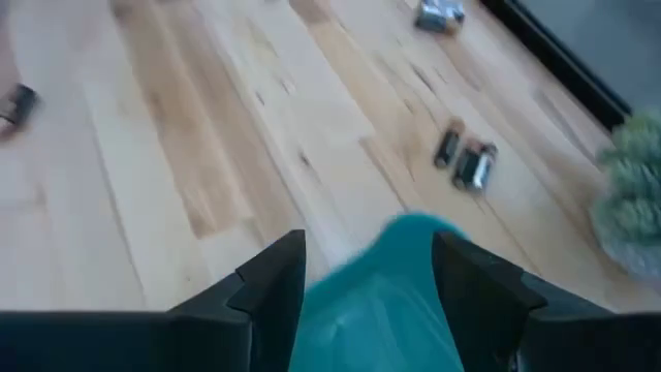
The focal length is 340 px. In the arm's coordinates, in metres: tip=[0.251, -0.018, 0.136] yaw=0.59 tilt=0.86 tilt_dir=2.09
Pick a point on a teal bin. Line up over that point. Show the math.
Teal bin: at (373, 323)
Where the gripper would land: (335, 310)
Offset right in the image ~ 0.027 m
Offset up in the image ~ -0.007 m
Image right, in the arm's axes = (cos(yaw), sin(yaw)) = (cos(0.59), sin(0.59)) = (0.831, 0.556)
Image up, in the arm's axes = (-sin(yaw), cos(yaw)) = (-0.556, 0.831)
Move = offset right * image right + offset up * image up = 0.027 * (0.831, 0.556) + (-0.007) * (-0.556, 0.831) = (0.026, 0.009) m
New position = tip + move = (0.251, -0.018) + (0.026, 0.009) = (0.277, -0.009) m
Distance to move = sqrt(0.026**2 + 0.009**2) = 0.028 m
Lined up before moving (within 0.02 m)? 0.028 >= 0.02, so no
